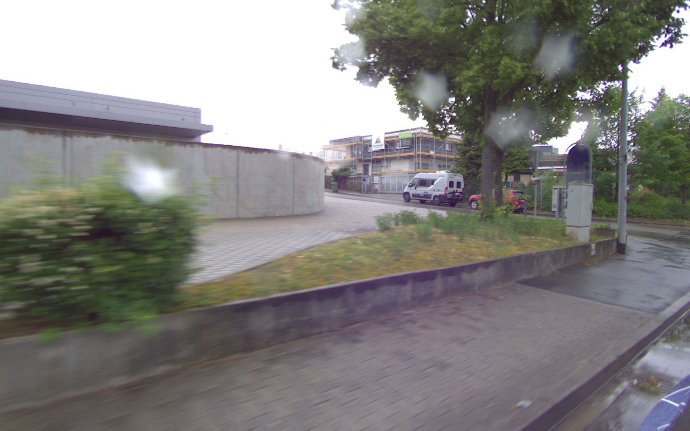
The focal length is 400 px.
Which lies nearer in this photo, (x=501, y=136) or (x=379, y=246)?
(x=379, y=246)

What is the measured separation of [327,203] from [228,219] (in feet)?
31.7

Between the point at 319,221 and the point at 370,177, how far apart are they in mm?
43108

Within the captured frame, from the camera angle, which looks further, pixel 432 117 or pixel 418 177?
pixel 418 177

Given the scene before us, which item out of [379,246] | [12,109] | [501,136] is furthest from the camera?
[12,109]

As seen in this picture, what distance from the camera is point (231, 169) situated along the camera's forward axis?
45.5ft

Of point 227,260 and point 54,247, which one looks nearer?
point 54,247

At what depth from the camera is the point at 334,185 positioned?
153 ft

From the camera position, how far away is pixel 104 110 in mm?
33286

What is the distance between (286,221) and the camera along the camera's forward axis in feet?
39.7

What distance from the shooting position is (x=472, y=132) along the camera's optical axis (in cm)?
1419

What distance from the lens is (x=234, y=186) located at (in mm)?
13934

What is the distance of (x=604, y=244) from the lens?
29.8ft

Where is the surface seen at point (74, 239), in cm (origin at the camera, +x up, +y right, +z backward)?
(-15, -181, -272)

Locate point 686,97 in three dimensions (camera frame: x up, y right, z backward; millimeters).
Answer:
(8158, 24486, -27899)

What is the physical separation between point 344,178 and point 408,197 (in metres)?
16.5

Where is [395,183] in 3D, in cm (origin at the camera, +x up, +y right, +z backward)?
(382, 627, -4954)

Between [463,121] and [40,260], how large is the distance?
13.3m

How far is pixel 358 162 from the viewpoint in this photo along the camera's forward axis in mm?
56864

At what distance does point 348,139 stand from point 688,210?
38815 mm

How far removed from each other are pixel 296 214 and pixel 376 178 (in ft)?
106

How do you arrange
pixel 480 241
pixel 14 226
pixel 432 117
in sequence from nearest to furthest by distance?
pixel 14 226 < pixel 480 241 < pixel 432 117

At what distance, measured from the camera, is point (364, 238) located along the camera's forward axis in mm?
6518
